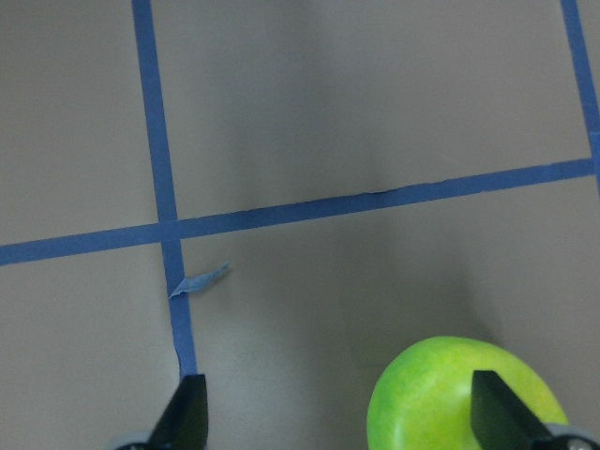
Side of the lime-green apple at (419, 407) with respect to the end effector: left or right? Answer: Right, I think.
How far in the gripper's pointing direction does the lime-green apple at (419, 407) lie beyond the fingertips, in m? Answer: 0.01 m ahead.
